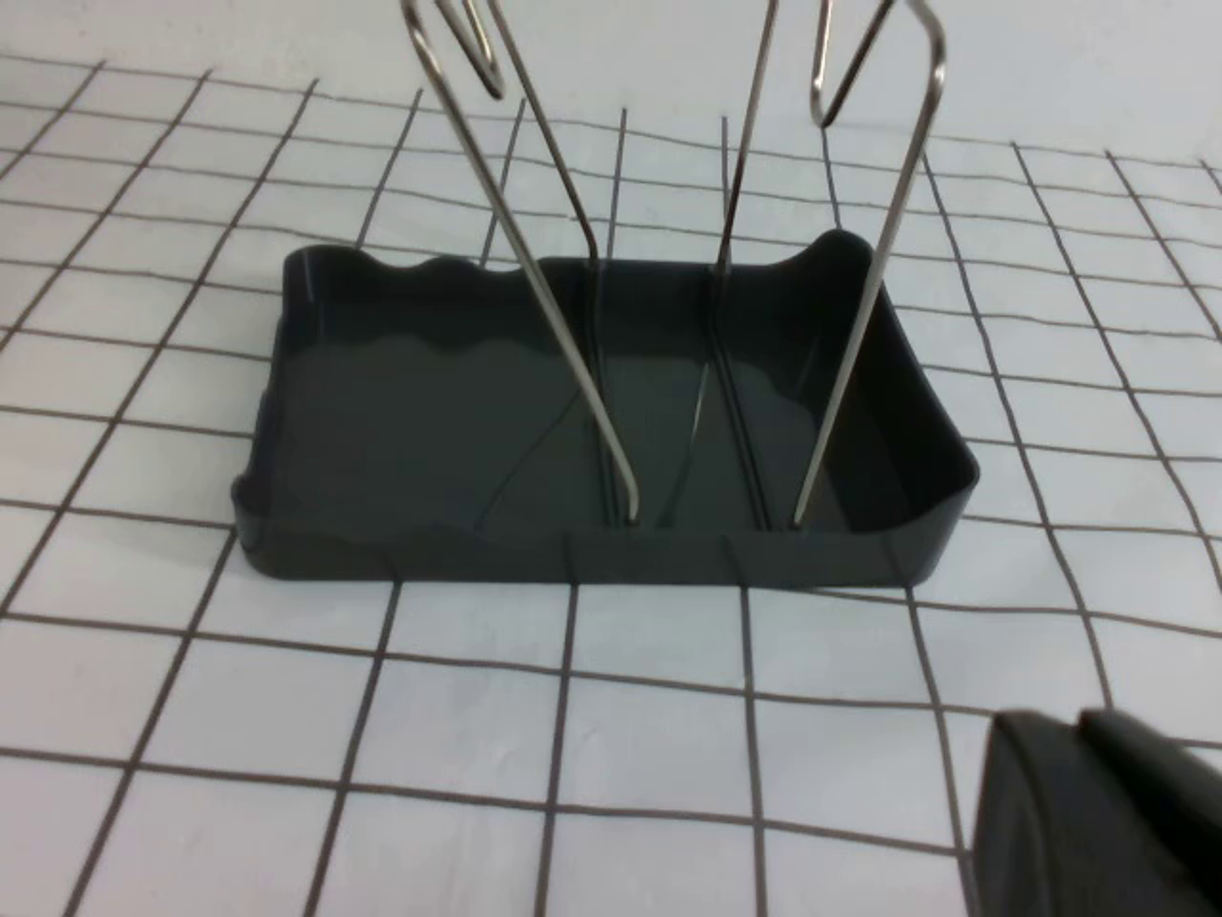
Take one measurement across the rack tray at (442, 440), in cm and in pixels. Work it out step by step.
Physical size ≈ 21.2 cm
Edges: (256, 423), (942, 406)
Size in the image = sqrt((942 - 256)^2 + (423 - 406)^2) = 686 px
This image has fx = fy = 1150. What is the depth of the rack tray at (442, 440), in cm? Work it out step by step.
Distance from the camera = focal length * physical size / size in the image = 1150 * 21.2 / 686 = 35.5 cm
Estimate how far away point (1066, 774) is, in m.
0.10
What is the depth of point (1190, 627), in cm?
35.4
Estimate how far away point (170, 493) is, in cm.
34.7
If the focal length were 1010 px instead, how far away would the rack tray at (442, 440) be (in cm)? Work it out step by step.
Distance from the camera = focal length * physical size / size in the image = 1010 * 21.2 / 686 = 31.2 cm
